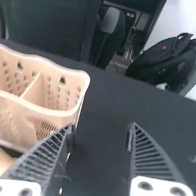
1. Tell me the distance between the camera and the spot at (103, 91). (in centimeters)
43.4 centimeters
2. Which is the far one, the spot at (69, 133) or the spot at (95, 139)?
the spot at (95, 139)
3. I want to know how far the spot at (180, 122) is from the camera. (in centimeters)
42.3 centimeters
4. Which is closer: the spot at (6, 174), the spot at (190, 124)?
the spot at (6, 174)
